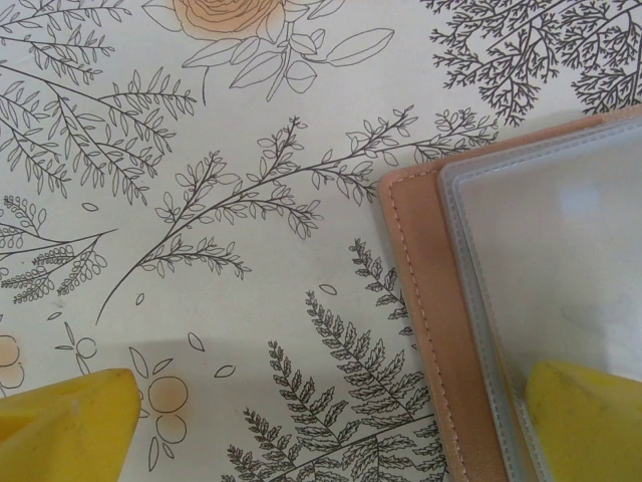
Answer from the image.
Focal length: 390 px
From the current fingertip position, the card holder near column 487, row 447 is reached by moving 41 millimetres to the right, 20 millimetres down and 2 millimetres back.
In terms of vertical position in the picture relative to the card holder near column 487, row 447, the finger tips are further up.
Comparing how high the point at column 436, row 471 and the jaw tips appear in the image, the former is lower.
